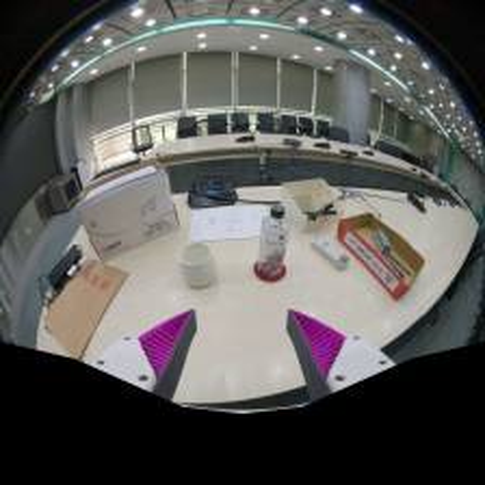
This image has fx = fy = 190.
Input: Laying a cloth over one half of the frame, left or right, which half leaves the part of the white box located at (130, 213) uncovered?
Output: right
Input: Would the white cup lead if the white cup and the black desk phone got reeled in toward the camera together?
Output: yes
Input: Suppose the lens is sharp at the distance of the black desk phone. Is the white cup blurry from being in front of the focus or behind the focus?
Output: in front of the focus
